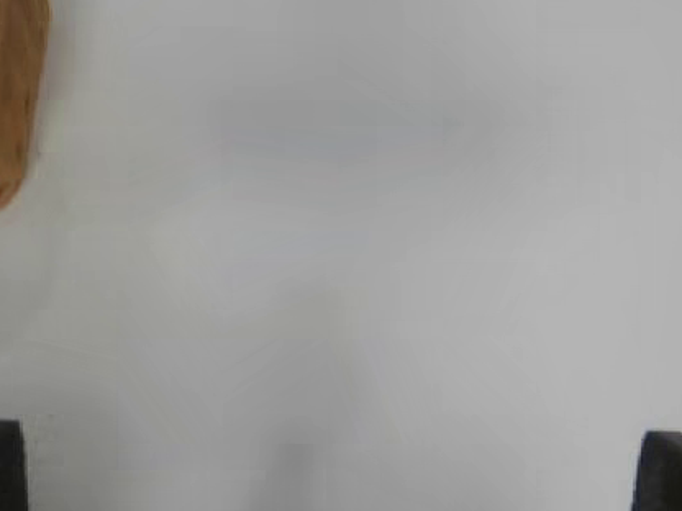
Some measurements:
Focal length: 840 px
**Question:** Between pixel (287, 482) and pixel (581, 38), which is at greater depth?
**Answer:** pixel (581, 38)

**Question:** Range to pixel (263, 436)? (Unit: millimeters) Number only.
**Answer:** 329

**Question:** depth of pixel (256, 477)
(Unit: millimeters) Number only.
**Answer:** 323

**Question:** How far is pixel (581, 38) from pixel (287, 482)? (Unit: millimeters) Number only.
**Answer:** 245

